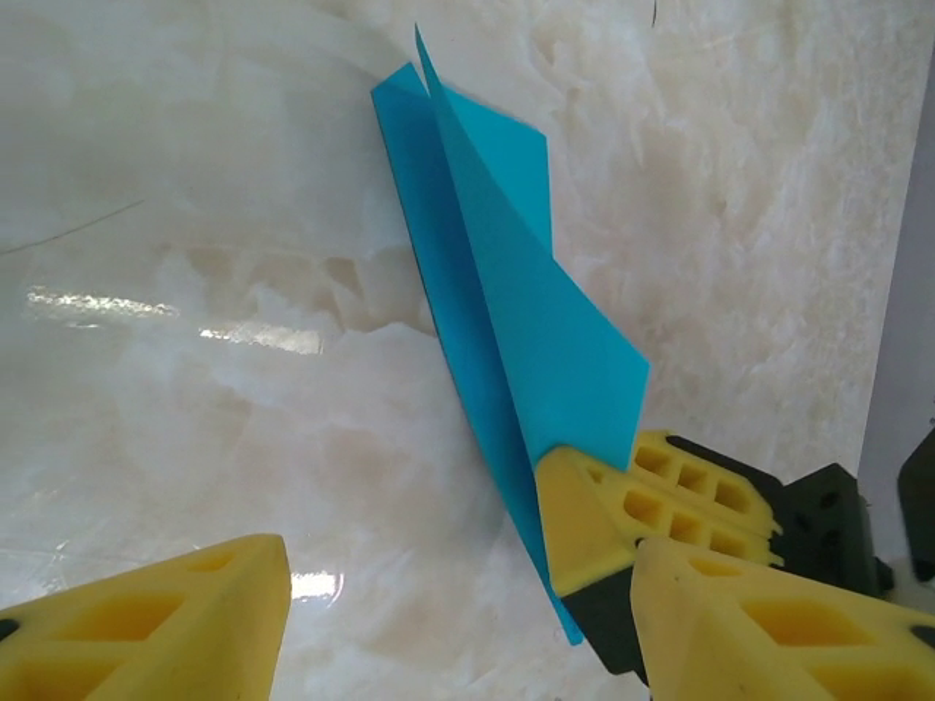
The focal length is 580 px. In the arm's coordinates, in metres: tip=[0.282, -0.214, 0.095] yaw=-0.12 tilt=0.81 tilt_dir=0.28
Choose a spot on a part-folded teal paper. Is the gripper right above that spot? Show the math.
Part-folded teal paper: at (547, 376)
Spot straight below the gripper: (248, 448)
Error right in the image ~ 0.060 m
Error up in the image ~ 0.019 m
Image right, in the arm's axes = (cos(yaw), sin(yaw)) = (cos(-0.12), sin(-0.12)) = (0.993, -0.120)
Image up, in the arm's axes = (-sin(yaw), cos(yaw)) = (0.120, 0.993)
Move = error right * image right + error up * image up = 0.060 * (0.993, -0.120) + 0.019 * (0.120, 0.993) = (0.062, 0.012) m
New position = tip + move = (0.282, -0.214) + (0.062, 0.012) = (0.344, -0.202) m
Distance to move = sqrt(0.062**2 + 0.012**2) = 0.063 m
Lined up (within 0.02 m)? 0.063 >= 0.02, so no
